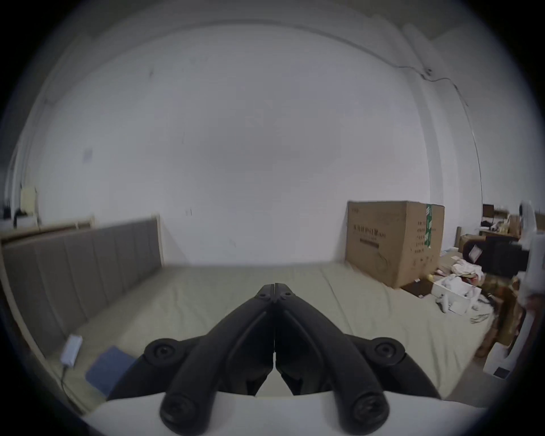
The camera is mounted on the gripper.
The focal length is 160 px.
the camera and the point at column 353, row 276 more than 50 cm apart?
yep
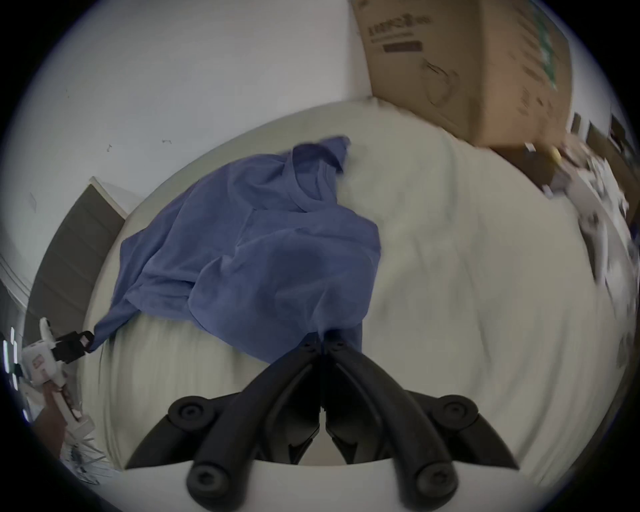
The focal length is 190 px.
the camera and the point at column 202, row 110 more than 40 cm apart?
yep
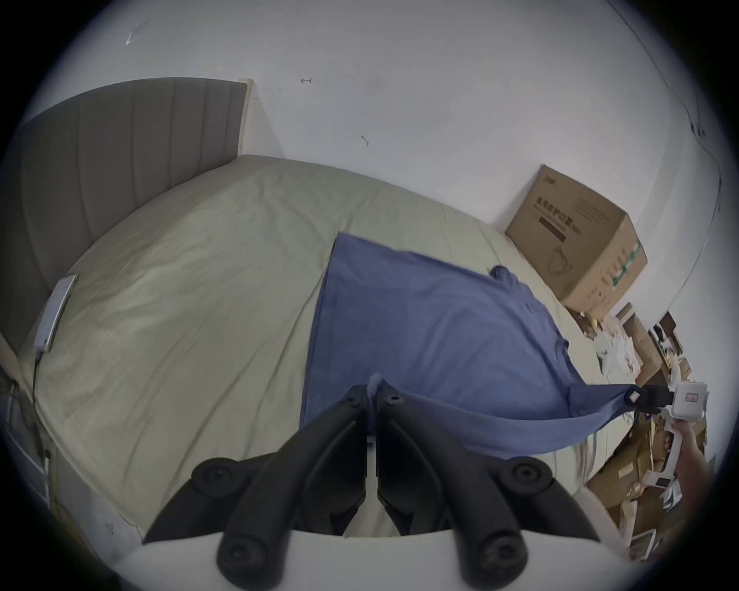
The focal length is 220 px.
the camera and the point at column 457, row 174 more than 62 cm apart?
yep
